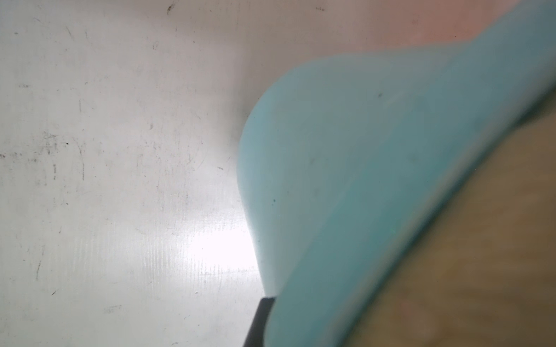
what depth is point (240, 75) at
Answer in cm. 26.4
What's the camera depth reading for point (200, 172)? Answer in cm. 27.0
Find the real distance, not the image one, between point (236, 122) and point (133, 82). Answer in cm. 10.3
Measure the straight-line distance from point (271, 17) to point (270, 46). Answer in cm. 2.8
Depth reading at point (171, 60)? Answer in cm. 24.2
